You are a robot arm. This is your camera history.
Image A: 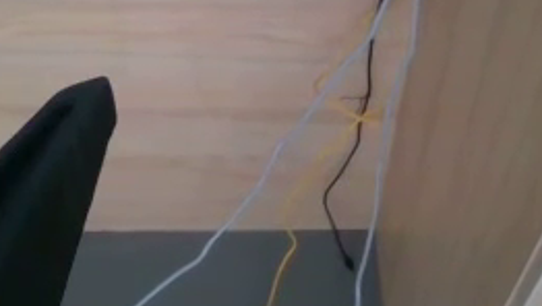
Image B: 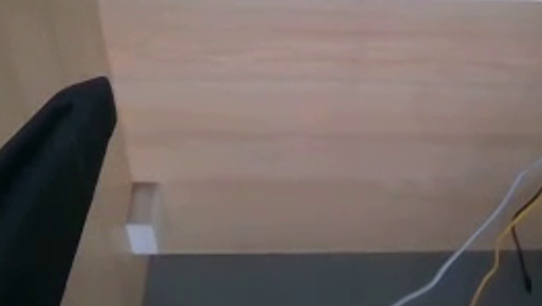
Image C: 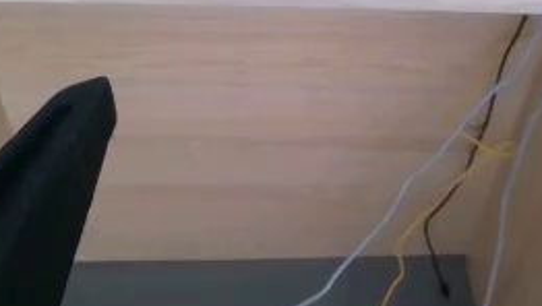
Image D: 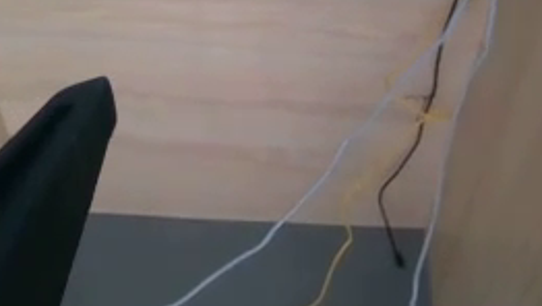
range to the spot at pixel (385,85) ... 101.2 centimetres
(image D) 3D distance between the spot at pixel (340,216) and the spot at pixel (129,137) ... 39.8 centimetres
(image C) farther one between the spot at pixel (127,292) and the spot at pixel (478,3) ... the spot at pixel (127,292)
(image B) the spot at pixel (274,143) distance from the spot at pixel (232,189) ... 12.5 centimetres
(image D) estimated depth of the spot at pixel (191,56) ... 100.4 centimetres
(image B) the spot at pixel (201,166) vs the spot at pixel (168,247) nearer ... the spot at pixel (201,166)
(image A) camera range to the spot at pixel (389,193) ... 107.4 centimetres
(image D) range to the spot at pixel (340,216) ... 124.1 centimetres
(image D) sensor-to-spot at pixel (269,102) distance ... 106.0 centimetres
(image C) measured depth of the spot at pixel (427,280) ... 118.1 centimetres
